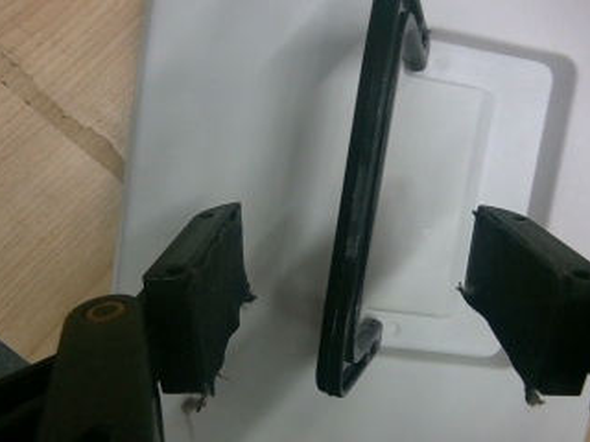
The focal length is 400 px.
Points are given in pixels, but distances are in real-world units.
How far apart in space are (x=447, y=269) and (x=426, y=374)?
1.53 inches

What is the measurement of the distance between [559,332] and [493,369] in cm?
8.4

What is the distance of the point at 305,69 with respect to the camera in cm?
13.4

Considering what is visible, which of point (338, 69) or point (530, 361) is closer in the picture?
point (530, 361)

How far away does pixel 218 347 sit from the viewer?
0.083 m

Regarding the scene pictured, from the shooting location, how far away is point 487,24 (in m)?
0.133

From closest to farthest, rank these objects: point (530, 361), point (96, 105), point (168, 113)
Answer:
point (530, 361) → point (168, 113) → point (96, 105)

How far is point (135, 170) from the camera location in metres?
0.135

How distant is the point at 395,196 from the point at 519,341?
6.8cm

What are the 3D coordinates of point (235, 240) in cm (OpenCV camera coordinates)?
(-1.4, 0.5, 9.6)

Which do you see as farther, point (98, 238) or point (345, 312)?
point (98, 238)

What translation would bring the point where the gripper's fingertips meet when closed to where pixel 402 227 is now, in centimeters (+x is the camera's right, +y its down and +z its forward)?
(2.1, -0.4, 2.7)

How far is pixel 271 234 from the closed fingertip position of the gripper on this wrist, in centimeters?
3.7

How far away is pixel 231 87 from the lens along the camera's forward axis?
134 mm

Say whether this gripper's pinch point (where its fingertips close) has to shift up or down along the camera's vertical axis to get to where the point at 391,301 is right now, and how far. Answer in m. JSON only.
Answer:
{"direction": "down", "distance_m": 0.022}

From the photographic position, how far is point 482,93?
0.446ft

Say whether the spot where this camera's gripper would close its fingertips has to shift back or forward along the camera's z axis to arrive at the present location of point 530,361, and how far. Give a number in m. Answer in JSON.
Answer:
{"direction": "back", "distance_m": 0.037}

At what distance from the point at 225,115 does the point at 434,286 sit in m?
0.094

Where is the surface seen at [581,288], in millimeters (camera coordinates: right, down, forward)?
(50, 12, 66)

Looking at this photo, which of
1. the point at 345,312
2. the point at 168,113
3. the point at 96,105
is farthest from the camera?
the point at 96,105

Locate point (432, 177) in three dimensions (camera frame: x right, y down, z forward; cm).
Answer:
(4.8, -1.5, 13.8)

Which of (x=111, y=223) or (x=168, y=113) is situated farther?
(x=111, y=223)

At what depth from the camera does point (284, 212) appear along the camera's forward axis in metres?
0.138

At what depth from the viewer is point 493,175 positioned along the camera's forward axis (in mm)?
139

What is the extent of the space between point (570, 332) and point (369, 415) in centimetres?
9.2

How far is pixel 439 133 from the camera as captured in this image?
0.136m

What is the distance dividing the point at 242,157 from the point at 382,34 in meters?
0.063
